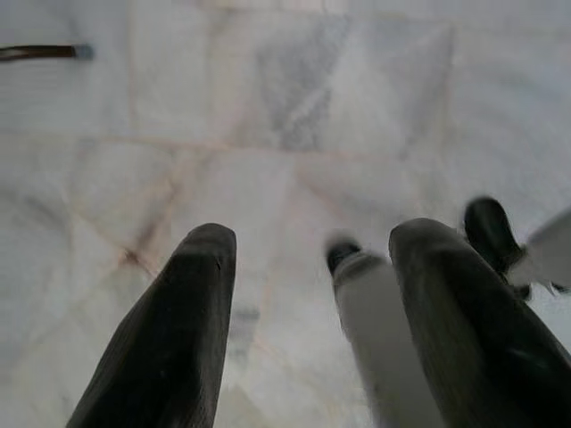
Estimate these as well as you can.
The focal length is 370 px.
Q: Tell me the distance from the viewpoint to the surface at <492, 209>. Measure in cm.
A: 61.5 centimeters
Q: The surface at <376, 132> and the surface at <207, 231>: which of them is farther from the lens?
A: the surface at <376, 132>
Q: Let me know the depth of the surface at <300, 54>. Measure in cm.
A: 64.4 centimeters
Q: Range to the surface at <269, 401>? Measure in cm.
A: 67.0 centimeters
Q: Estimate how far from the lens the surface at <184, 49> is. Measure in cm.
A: 66.1 centimeters
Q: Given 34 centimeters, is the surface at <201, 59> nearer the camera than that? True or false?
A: false
